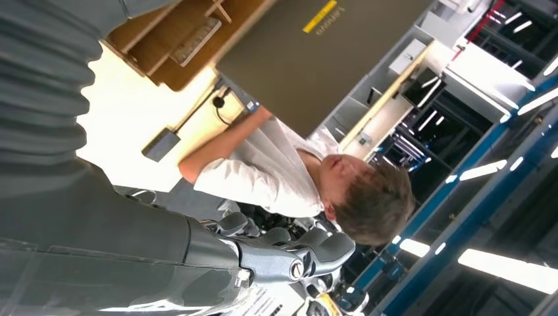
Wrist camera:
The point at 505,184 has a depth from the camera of 3.66 m.
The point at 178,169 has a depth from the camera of 0.68 m.
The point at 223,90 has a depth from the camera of 0.60 m.
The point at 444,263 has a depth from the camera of 3.61 m.
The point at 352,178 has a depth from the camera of 0.69 m.
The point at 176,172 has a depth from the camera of 0.69 m.
